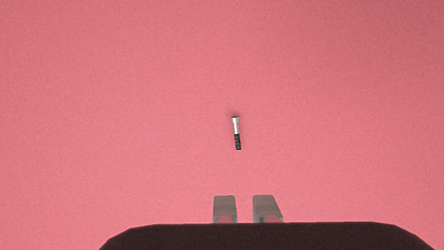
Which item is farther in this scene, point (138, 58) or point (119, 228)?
point (119, 228)

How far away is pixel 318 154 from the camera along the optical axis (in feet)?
1.346

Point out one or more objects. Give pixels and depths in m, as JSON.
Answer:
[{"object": "bolt", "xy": [236, 131], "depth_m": 0.394}]

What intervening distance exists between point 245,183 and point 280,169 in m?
0.051

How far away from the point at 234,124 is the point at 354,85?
0.166m

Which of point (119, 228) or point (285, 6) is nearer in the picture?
point (285, 6)

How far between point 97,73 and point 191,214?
0.744 feet

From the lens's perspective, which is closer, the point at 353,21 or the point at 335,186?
the point at 353,21

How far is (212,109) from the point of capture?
0.399 metres

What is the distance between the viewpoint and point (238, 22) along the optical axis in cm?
38.3

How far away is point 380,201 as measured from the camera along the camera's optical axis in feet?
1.382

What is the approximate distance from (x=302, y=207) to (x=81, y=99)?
33.2cm

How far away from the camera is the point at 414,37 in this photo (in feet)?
1.278

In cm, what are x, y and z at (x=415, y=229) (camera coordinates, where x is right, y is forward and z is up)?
(27.5, 42.8, -14.8)

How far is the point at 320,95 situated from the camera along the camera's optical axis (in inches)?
15.69

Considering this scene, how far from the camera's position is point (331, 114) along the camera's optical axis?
1.321ft

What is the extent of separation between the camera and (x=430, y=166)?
0.415 metres

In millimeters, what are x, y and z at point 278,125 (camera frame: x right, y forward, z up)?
(76, 404, -1)
